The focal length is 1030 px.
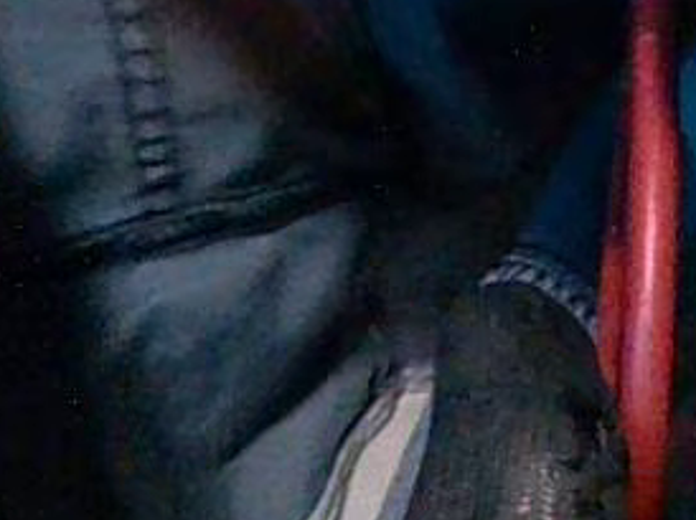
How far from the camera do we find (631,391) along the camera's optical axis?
6.9cm

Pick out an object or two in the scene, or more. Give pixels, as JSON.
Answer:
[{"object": "thin red hanger", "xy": [651, 214]}]

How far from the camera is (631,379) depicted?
0.227 ft

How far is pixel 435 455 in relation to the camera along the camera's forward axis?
0.071 meters

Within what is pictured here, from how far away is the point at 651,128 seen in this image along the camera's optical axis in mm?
74

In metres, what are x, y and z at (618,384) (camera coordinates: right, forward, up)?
(0.019, 0.071, -0.009)

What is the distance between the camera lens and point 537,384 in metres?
0.072

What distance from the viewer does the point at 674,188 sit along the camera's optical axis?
0.237 ft

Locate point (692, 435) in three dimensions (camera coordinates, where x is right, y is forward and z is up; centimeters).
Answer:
(2.3, 6.6, -1.2)

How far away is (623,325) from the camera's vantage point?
0.233 ft

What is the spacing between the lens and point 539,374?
0.241 feet
